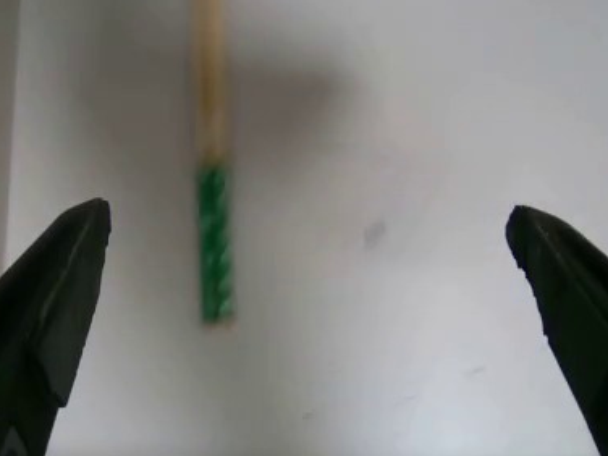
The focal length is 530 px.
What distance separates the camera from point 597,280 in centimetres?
10.1

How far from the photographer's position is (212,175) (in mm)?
223

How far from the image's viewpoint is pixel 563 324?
106mm

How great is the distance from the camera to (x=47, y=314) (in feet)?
0.278

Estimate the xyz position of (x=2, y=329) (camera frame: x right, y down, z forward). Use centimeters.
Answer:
(-4.8, 1.6, 8.0)

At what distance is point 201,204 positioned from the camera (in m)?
0.225

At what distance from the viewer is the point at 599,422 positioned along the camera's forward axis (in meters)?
0.096

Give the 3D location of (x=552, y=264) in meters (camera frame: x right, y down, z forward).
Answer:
(0.050, 0.007, 0.109)

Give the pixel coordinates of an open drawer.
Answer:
[489, 185]

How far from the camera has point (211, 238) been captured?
0.229 metres

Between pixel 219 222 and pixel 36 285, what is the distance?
0.460 feet

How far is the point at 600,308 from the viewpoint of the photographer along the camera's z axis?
95 millimetres
